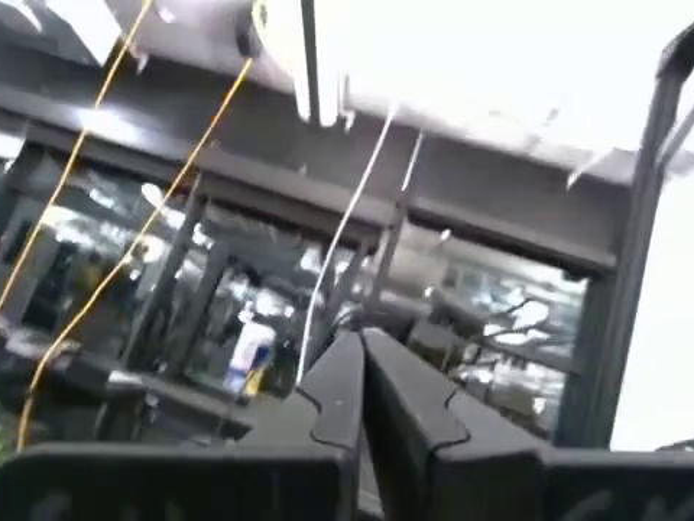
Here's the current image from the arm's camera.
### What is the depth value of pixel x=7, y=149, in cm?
Roughly 299 cm.

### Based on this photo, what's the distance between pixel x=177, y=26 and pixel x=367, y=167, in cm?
Straight line: 155 cm.

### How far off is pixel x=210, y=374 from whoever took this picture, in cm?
Somewhere near 133 cm.

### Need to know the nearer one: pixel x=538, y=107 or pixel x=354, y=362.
The nearer one is pixel x=354, y=362.

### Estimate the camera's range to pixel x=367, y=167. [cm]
The camera is 322 cm from pixel x=367, y=167.

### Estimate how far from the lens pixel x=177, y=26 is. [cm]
298 cm.

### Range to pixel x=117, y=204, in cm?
Approximately 312 cm.

